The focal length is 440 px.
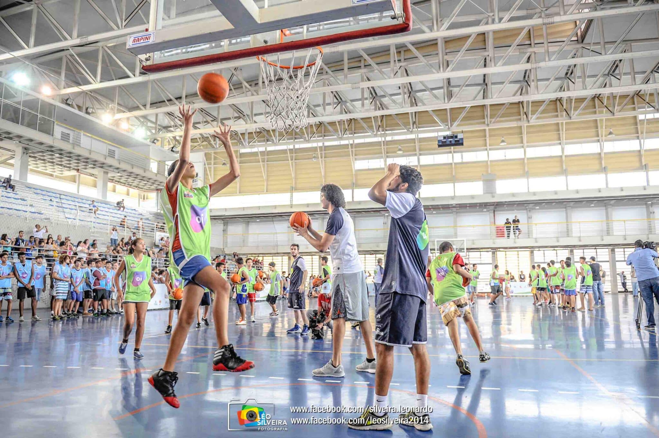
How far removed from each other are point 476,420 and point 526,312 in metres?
13.6

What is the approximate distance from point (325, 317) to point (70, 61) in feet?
58.0

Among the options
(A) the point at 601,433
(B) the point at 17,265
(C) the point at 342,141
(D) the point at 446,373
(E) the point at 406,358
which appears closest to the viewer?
(A) the point at 601,433

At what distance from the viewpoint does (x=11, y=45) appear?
787 inches

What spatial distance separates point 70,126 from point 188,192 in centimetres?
2648

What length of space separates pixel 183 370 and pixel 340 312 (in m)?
2.13

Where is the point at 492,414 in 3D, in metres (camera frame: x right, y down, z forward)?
(1.41, 1.70, 3.85)

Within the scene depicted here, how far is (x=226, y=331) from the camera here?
354 centimetres

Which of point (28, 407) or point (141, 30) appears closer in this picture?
point (28, 407)

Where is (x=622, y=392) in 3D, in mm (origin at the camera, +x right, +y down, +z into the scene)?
(3015, 1791, 4570)

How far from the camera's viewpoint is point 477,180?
99.7ft

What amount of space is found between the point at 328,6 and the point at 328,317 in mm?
6020

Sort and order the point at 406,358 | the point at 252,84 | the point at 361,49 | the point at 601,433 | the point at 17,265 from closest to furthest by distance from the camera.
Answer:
the point at 601,433 < the point at 406,358 < the point at 17,265 < the point at 361,49 < the point at 252,84

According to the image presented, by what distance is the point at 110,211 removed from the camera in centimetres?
2477

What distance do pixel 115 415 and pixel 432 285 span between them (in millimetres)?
4720

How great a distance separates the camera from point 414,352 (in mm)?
3742

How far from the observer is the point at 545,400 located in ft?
14.0

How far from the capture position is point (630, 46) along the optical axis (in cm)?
2130

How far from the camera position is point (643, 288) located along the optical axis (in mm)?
9430

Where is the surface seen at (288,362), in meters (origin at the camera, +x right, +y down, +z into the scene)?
(-0.57, 2.02, 6.24)

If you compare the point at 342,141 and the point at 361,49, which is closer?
the point at 361,49

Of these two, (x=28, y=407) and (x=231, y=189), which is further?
(x=231, y=189)

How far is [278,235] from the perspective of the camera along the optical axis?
111 feet
